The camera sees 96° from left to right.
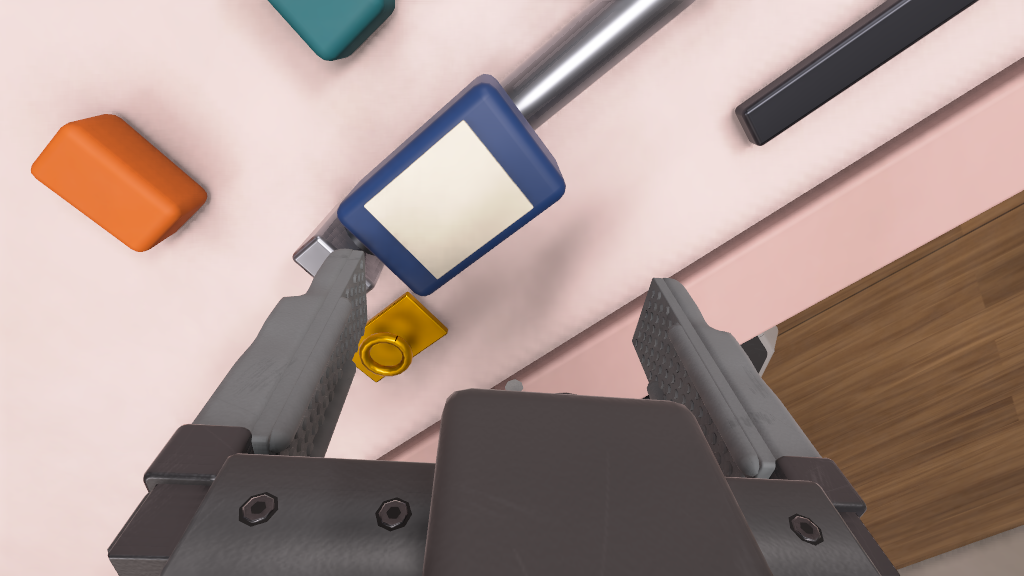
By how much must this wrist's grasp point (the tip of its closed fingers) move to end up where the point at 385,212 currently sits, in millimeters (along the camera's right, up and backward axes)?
(-41, 29, 4)

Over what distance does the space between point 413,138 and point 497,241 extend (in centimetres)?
4.4

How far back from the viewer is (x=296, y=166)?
0.847 feet

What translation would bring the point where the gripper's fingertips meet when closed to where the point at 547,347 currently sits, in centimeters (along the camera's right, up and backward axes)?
(2.7, -3.9, -16.9)

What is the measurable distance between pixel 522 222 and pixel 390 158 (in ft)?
0.16

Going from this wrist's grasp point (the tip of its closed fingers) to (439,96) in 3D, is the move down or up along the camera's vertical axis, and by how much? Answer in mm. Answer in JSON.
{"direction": "up", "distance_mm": 104}

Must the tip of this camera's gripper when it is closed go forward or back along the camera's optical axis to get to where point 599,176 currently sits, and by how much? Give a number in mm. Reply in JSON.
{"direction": "forward", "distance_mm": 108}

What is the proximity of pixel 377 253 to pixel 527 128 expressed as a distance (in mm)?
68

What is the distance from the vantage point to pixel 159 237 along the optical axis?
9.63 inches

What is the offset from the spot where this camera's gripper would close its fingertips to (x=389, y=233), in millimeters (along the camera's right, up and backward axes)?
(-41, 23, -1)

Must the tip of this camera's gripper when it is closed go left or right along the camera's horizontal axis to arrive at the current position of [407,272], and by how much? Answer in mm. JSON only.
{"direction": "left", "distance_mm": 37}

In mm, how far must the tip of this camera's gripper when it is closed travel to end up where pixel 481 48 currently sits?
145

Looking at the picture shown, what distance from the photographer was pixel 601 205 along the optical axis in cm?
27.5

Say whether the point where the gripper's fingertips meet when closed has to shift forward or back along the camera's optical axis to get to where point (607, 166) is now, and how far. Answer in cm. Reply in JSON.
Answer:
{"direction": "forward", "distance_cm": 10.5}

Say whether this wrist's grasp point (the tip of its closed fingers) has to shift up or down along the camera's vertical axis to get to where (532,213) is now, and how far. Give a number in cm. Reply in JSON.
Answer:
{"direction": "up", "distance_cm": 2.9}

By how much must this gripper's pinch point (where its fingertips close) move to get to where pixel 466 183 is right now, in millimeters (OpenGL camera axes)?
(-13, 38, 9)

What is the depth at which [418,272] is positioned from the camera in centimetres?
16.7

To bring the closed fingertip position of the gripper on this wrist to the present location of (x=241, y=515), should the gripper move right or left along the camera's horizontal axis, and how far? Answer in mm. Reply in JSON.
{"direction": "left", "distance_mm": 34}

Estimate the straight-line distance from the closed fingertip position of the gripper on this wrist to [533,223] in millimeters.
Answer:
129

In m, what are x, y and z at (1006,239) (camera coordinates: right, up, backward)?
(1.259, 0.123, -1.171)
